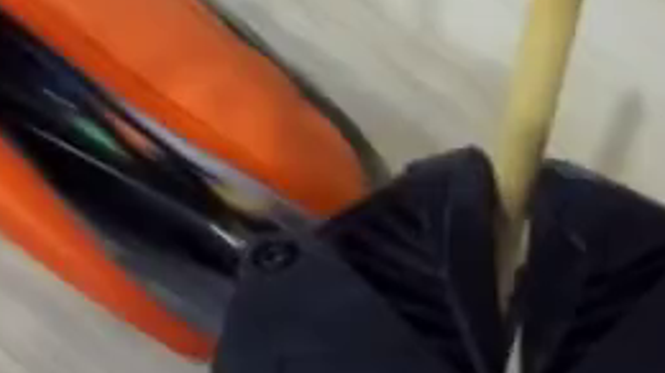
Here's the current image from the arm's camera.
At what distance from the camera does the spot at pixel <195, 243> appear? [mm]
308 millimetres.
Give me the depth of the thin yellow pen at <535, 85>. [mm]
Depth: 186 millimetres.
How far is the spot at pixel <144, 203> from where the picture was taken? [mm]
The camera is 301 millimetres from the spot at pixel <144, 203>.
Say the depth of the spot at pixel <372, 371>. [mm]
Estimated at 145 millimetres.
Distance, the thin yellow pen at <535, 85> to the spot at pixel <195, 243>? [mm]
That's roughly 152 millimetres.
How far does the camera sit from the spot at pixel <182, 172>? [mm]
Estimated at 287 millimetres.
